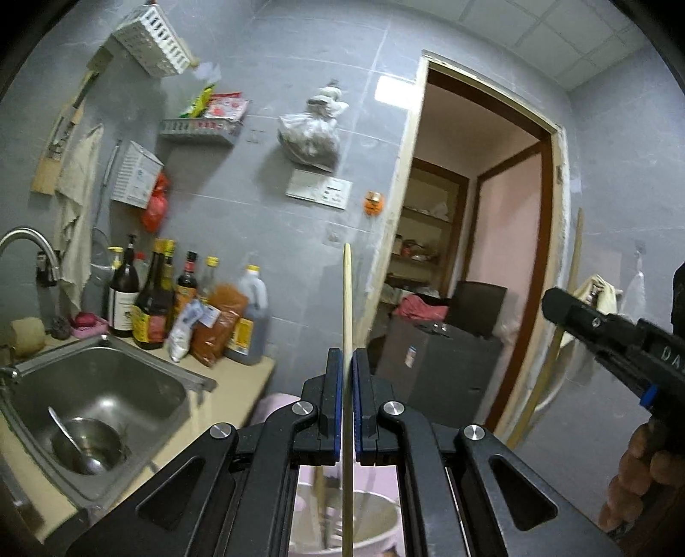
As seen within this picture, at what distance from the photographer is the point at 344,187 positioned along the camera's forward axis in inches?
28.03

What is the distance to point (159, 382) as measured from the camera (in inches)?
17.73

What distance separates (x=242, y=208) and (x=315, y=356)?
0.485m

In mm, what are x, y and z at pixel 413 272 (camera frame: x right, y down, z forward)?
(564, -138, 2095)

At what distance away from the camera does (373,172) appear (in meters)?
0.722

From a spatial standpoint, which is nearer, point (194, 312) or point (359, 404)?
point (359, 404)

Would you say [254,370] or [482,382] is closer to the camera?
[254,370]

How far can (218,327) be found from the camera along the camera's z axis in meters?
0.586

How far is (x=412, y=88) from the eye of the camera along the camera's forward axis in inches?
27.93

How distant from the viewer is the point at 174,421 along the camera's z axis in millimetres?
321

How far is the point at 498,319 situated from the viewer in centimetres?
128.7

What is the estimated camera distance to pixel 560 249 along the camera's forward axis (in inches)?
31.01

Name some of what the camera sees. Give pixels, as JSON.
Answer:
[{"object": "sink", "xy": [99, 386]}, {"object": "white holder", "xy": [377, 527]}, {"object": "pale chopstick", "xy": [348, 300]}]

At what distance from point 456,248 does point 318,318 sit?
1.639 m

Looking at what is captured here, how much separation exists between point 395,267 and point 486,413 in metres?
1.301

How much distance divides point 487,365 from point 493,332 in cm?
19.1

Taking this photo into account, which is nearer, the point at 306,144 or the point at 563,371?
the point at 306,144

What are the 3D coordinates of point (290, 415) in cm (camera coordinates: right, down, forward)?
(-1.8, 4.2, 7.8)
